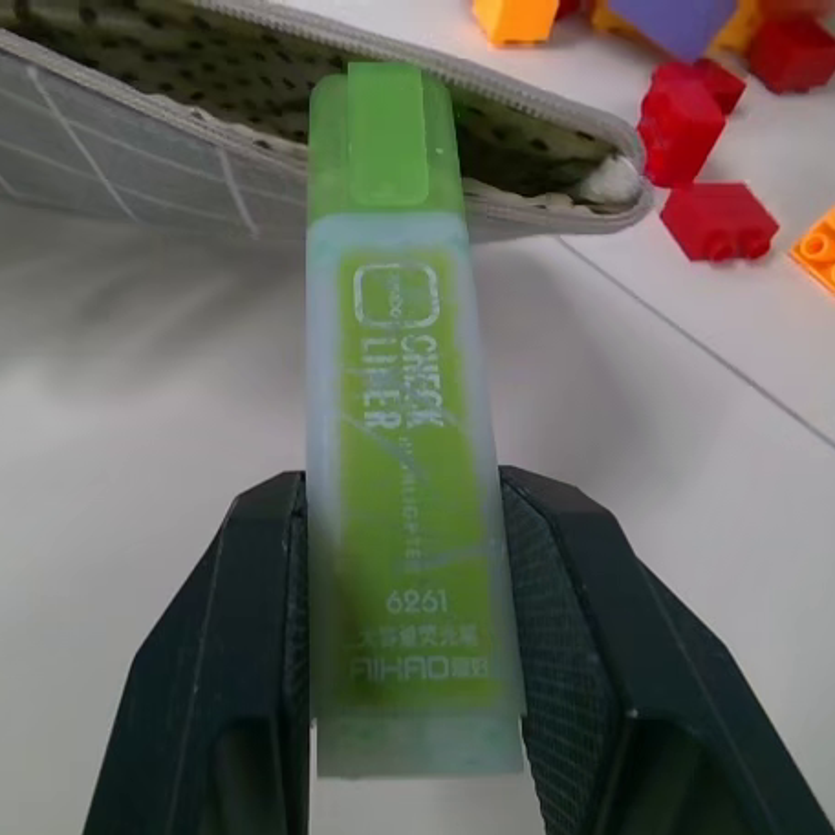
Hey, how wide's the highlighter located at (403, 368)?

2.3 cm or so.

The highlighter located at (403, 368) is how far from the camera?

Estimated at 9.3 cm.

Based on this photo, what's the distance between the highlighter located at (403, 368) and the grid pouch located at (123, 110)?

Around 7.9 cm.

